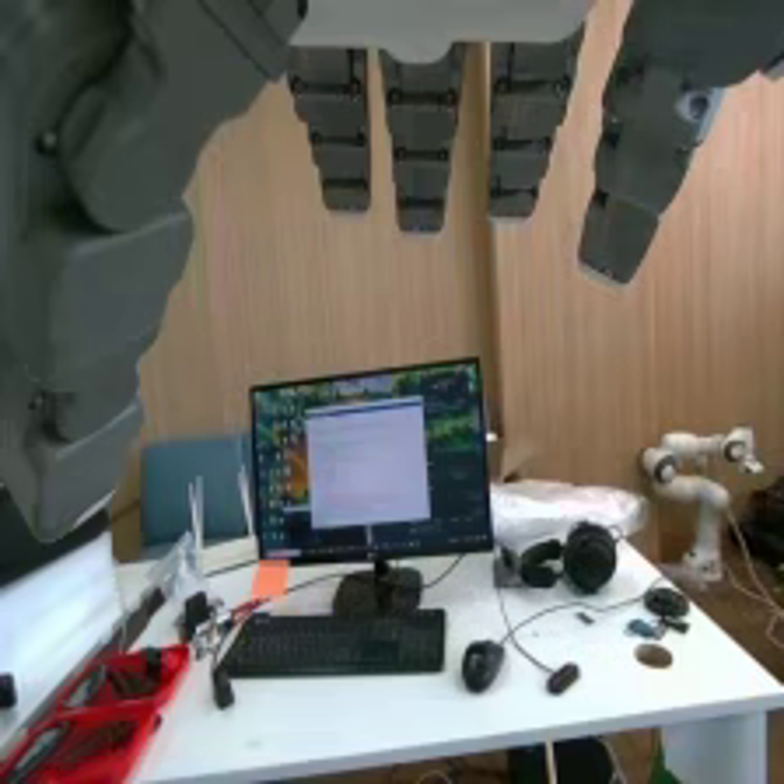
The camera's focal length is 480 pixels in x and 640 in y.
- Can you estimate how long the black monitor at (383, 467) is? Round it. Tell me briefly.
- Around 53 cm, longest side.
